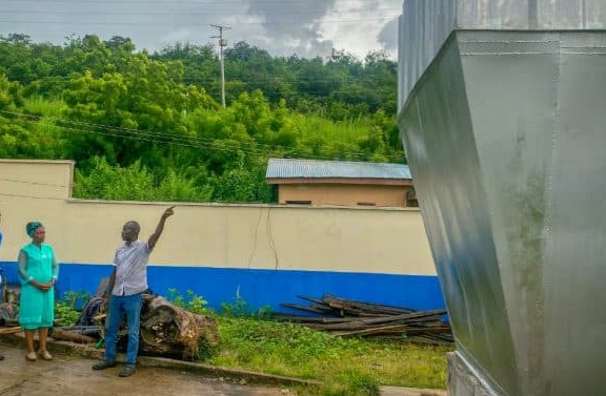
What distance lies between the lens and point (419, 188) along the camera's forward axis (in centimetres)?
594

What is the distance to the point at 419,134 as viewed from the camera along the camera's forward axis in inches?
203

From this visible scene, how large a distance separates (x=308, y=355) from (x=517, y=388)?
216 inches

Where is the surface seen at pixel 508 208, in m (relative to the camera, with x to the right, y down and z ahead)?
(1.08, 0.05, 3.44)

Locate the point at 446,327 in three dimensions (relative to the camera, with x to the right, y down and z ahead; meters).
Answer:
(2.52, 2.27, 11.50)

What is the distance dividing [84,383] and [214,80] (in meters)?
29.5

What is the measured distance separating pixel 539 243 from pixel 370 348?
23.6 feet

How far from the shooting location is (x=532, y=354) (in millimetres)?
3574

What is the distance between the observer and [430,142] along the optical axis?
467cm

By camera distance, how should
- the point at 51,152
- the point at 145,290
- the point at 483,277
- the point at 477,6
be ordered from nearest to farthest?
the point at 477,6 < the point at 483,277 < the point at 145,290 < the point at 51,152

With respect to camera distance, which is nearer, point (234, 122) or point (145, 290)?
point (145, 290)

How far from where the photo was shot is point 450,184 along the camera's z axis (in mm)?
4336

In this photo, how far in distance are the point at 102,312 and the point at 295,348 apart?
2.84m

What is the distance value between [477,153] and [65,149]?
808 inches

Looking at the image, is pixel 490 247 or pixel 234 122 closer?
pixel 490 247

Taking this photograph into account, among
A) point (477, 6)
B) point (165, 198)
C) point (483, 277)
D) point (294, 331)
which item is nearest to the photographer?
point (477, 6)

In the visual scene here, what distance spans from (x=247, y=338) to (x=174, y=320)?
2.11 meters

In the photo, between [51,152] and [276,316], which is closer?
[276,316]

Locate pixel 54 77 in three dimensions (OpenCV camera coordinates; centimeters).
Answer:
(-1189, -578, 2994)

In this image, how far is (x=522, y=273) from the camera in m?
3.48

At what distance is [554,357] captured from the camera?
3.57m

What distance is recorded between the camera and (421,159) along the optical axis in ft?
17.6

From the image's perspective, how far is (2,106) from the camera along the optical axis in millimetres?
22329
